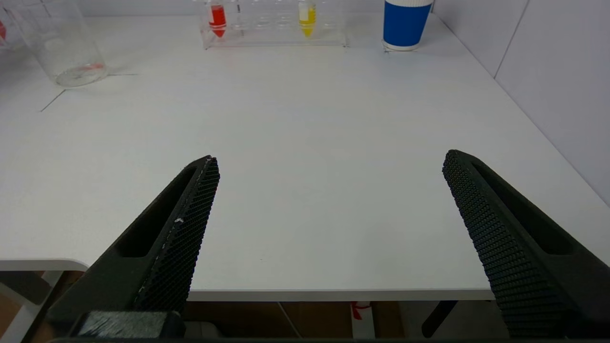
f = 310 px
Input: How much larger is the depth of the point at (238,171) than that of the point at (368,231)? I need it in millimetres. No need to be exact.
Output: 53
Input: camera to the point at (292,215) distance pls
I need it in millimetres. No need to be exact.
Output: 263
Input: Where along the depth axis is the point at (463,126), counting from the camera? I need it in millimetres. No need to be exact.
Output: 349
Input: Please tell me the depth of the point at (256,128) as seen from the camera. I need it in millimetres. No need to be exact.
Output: 351
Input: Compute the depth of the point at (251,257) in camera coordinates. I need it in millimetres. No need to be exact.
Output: 234
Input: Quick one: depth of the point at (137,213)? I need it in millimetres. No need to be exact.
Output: 266
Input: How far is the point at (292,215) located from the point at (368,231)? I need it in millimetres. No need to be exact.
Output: 64
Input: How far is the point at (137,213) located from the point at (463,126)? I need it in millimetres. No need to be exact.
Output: 344
